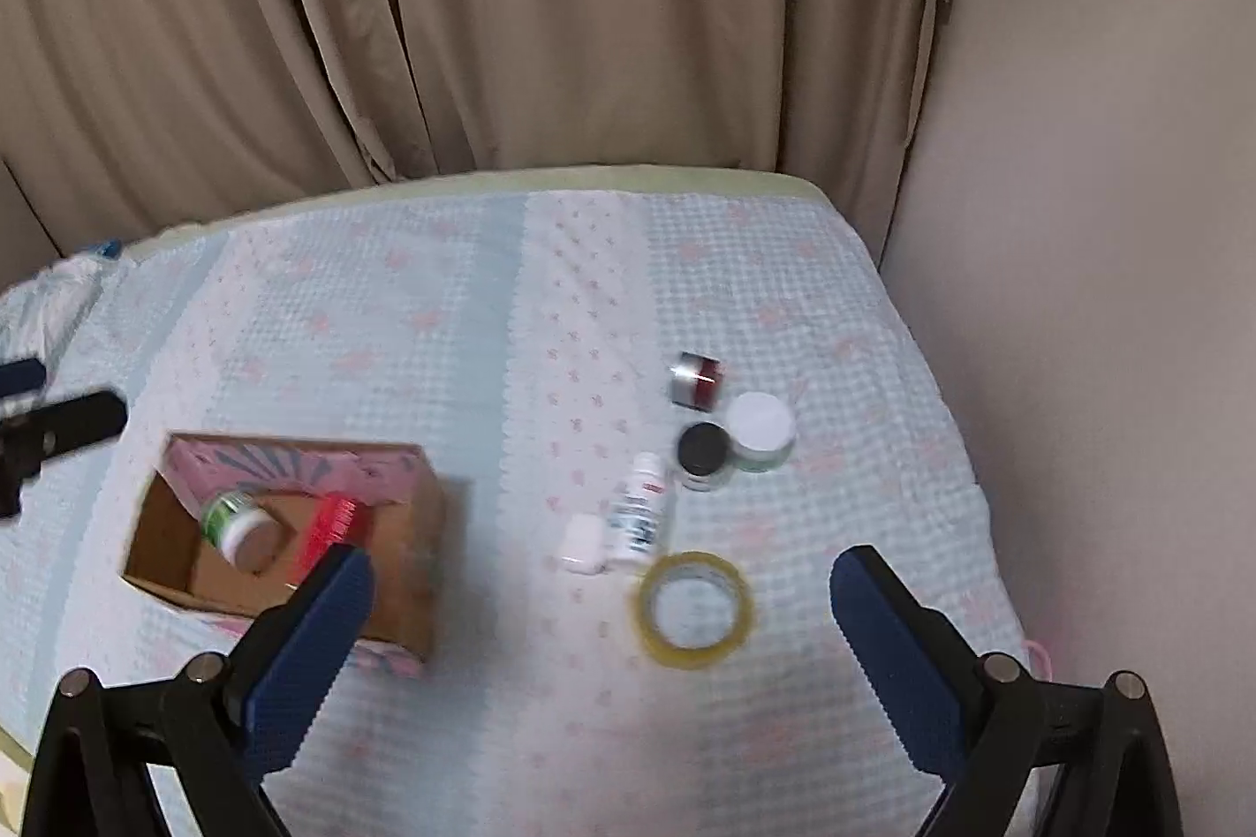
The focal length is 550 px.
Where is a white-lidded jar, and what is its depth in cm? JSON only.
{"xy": [760, 430], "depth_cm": 50.4}
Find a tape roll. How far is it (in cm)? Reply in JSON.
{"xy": [693, 609], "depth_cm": 44.1}
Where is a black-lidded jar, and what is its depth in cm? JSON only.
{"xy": [702, 455], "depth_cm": 49.0}
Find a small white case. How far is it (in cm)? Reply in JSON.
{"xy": [581, 543], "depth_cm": 48.0}
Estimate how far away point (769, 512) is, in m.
0.492
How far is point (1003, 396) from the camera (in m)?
0.613
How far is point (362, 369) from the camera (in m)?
0.617
